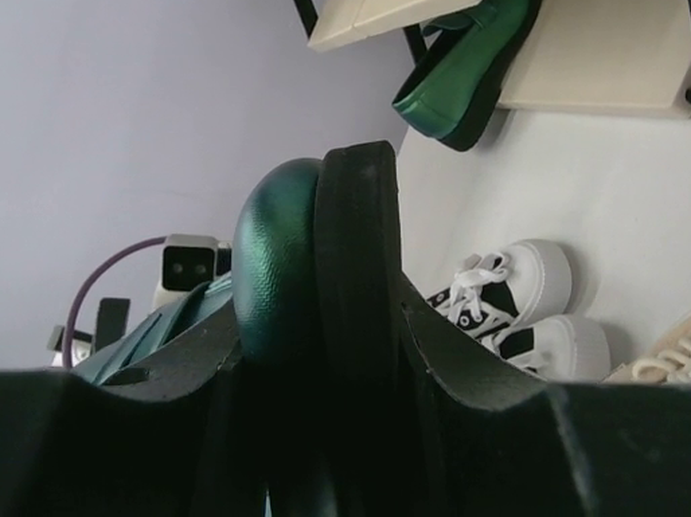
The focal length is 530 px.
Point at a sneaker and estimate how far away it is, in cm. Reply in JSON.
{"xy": [515, 288], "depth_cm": 47.5}
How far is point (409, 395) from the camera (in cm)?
7.2
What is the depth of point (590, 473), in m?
0.030
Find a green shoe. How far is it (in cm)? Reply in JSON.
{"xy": [446, 100], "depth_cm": 62.5}
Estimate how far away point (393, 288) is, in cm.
8.1
